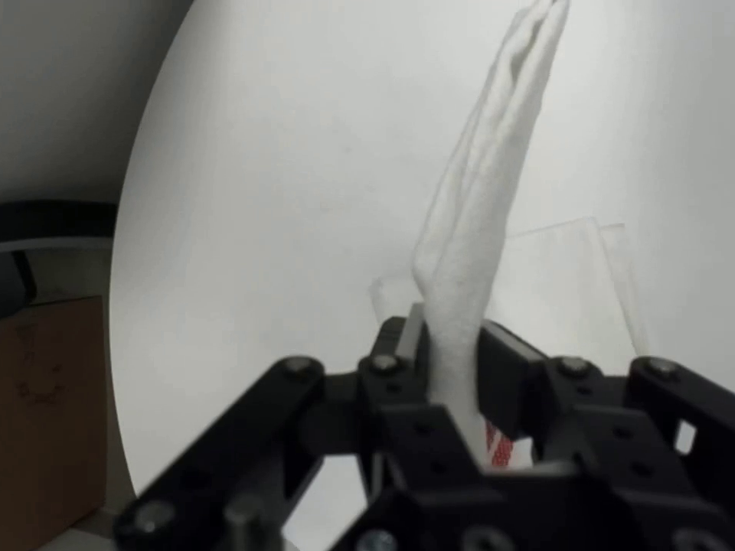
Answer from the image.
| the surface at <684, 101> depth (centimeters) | 36 |
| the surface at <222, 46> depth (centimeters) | 45 |
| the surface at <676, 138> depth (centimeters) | 36 |
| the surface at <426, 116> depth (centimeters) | 41 |
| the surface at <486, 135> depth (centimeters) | 16 |
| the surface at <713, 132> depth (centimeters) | 36 |
